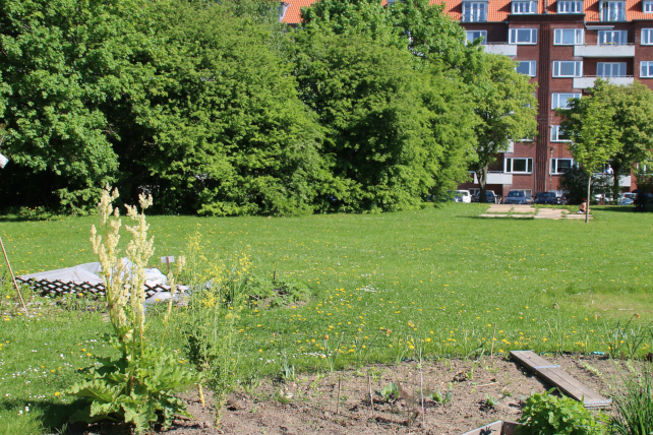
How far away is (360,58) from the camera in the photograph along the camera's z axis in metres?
33.9

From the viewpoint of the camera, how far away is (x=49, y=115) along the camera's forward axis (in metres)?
25.2

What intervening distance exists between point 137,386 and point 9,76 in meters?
23.6

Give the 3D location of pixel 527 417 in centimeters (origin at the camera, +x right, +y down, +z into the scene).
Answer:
(128, 127, 445)

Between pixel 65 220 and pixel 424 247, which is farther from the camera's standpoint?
pixel 65 220

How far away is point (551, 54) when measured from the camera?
62.9 meters

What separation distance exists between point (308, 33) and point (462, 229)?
1647 cm

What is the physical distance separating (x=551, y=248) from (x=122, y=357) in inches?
618

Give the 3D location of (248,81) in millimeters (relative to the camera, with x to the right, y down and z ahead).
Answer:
(-3354, -5882, 30486)

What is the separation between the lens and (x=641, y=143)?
51.0 metres

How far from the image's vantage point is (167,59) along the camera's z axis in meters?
29.3

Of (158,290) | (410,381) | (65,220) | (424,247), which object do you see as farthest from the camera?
(65,220)

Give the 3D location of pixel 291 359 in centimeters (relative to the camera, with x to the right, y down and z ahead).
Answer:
(-33, 134, 667)

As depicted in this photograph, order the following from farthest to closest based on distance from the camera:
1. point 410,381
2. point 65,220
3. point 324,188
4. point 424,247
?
point 324,188
point 65,220
point 424,247
point 410,381

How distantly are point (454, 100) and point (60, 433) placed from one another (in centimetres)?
3688

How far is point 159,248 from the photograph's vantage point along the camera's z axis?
17.4 metres

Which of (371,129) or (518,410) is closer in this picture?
(518,410)

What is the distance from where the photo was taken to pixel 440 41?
43191mm

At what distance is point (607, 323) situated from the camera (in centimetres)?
875

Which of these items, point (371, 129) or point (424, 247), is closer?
point (424, 247)

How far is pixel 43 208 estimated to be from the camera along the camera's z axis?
28.9 m

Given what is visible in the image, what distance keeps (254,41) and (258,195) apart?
697 centimetres

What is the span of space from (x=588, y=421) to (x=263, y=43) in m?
31.5
